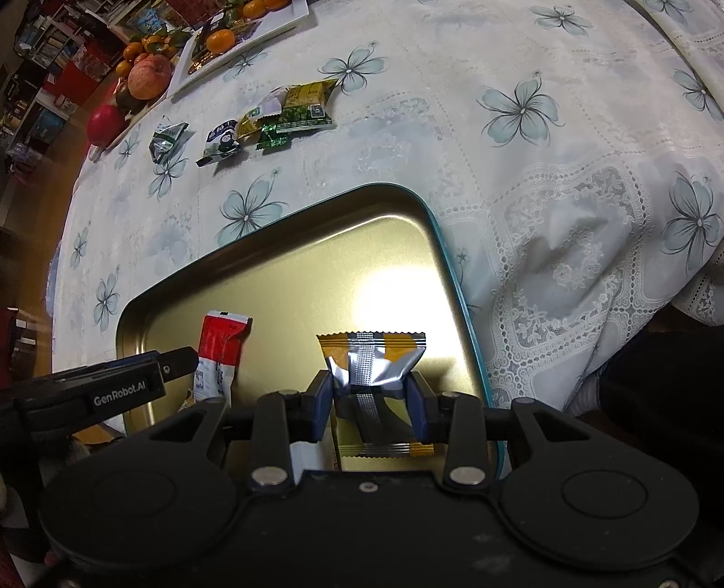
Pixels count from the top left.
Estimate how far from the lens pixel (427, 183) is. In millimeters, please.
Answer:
Roughly 237mm
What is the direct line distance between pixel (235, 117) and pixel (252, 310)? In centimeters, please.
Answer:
Roughly 24.1cm
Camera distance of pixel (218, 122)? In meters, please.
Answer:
Roughly 0.341m
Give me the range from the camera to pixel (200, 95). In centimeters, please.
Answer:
Roughly 37.5cm
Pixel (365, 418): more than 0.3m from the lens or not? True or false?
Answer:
False
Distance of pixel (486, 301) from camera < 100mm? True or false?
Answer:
False
